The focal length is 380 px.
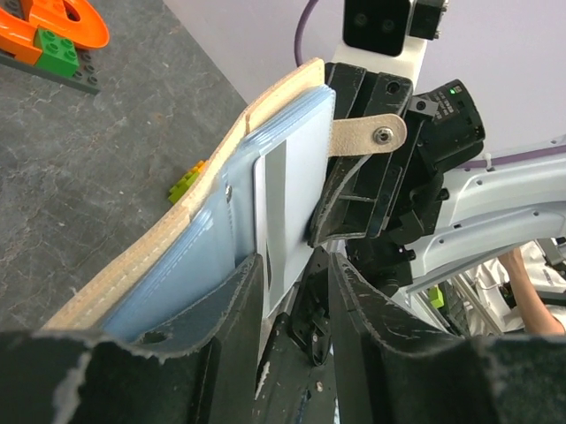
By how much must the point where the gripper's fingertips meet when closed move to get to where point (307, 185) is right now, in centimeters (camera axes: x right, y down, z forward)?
(0.6, -3.1, 1.6)

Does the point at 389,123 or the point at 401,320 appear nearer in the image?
the point at 401,320

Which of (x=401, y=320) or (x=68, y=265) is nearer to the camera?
(x=401, y=320)

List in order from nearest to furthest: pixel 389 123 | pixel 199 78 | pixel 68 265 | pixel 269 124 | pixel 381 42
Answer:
pixel 269 124, pixel 389 123, pixel 381 42, pixel 68 265, pixel 199 78

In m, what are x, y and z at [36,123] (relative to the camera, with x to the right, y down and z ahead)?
(-0.214, -0.077, 0.339)

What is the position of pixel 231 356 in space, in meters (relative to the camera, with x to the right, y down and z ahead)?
(-0.011, 0.032, 0.084)

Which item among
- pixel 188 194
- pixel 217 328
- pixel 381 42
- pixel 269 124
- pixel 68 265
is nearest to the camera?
pixel 217 328

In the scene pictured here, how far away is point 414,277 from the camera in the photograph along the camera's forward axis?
1.487 feet

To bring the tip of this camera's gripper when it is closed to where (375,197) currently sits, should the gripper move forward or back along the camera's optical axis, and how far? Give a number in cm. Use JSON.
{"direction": "forward", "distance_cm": 9.0}

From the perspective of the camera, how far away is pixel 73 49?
0.377 metres

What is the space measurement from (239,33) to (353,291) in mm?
681

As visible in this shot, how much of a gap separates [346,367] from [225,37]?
711 millimetres

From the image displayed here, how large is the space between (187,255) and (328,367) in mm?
421

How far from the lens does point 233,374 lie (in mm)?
87

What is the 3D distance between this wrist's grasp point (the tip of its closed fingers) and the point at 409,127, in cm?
14.8

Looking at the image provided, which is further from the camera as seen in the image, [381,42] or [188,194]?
[381,42]

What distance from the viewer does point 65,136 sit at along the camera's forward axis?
35.5 centimetres

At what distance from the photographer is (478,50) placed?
2.006ft

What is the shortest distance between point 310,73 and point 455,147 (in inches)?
8.08

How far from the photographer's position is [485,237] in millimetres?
428

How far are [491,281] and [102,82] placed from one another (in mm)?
1411

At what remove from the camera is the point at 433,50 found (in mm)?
626

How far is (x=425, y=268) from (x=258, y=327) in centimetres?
36.6

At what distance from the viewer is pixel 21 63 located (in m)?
0.349

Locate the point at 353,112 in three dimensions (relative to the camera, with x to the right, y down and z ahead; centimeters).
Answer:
(4.3, -6.0, 23.0)

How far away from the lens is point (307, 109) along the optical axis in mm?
143

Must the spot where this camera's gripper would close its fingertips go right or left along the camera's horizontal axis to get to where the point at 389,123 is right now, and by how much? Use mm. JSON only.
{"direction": "right", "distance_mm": 51}
